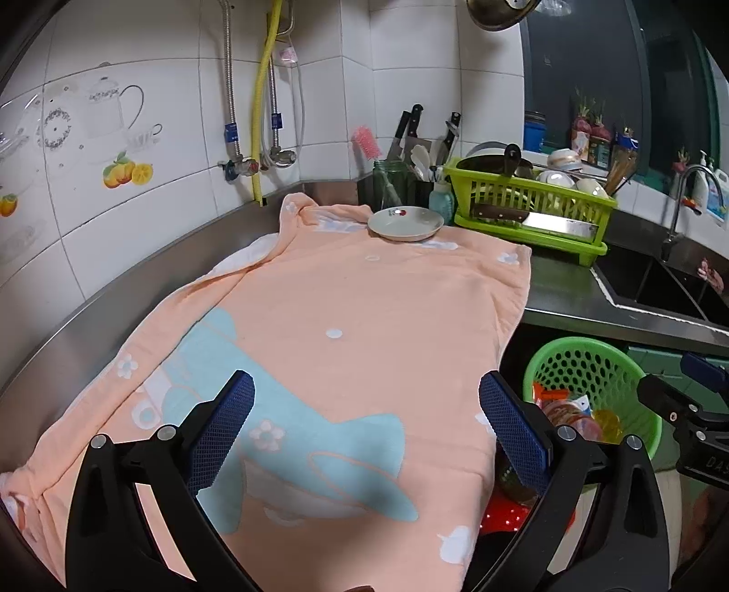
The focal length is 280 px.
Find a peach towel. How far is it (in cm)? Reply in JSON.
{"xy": [365, 314], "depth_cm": 40.9}
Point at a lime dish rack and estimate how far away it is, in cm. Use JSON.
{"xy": [529, 201], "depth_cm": 50.6}
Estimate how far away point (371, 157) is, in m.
0.69
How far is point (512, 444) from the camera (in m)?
0.07
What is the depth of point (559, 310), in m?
0.40
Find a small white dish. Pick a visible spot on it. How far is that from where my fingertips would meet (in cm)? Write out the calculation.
Where the fingertips would meet: pixel (365, 367), depth ≈ 13.1 cm
Small white dish: pixel (406, 223), depth ≈ 69.1 cm
Forward = object depth - fingertip depth = 69.1 - 13.1 = 56.0 cm
Right of the fingertips ≈ 10.1 cm
Down from the fingertips ≈ -21.3 cm
Distance = √(forward² + right² + down²) = √(56.0² + 10.1² + (-21.3)²) = 60.8 cm
